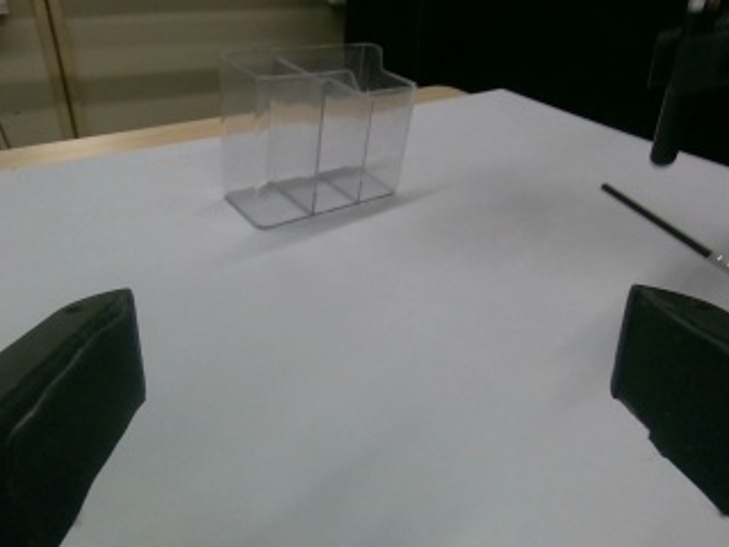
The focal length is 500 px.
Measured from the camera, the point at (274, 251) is 0.309 m away.
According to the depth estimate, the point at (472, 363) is 0.253 m from the camera.
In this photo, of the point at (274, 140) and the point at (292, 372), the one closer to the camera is the point at (292, 372).
